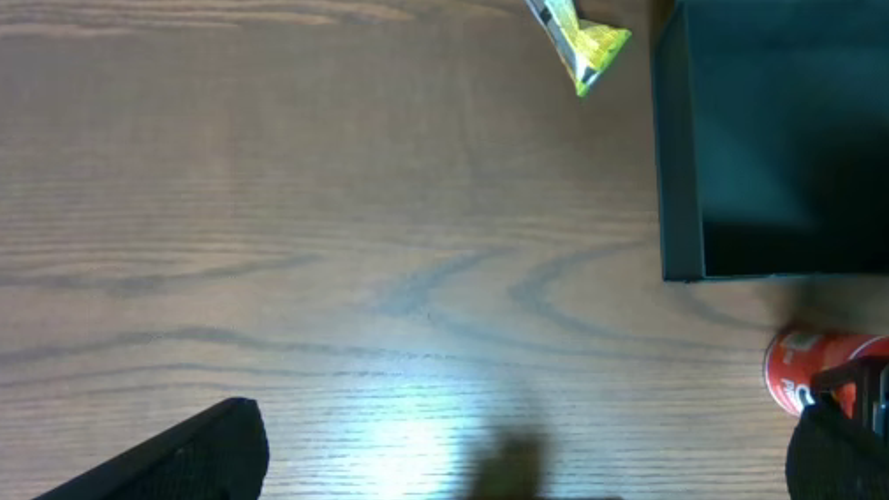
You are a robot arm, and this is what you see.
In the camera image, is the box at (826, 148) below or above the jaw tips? above
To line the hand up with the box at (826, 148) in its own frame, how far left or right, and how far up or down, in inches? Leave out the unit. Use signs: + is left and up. -9.1, -2.5
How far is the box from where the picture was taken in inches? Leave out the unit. 17.1
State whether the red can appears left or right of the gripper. right
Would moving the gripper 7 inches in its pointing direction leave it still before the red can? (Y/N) Y
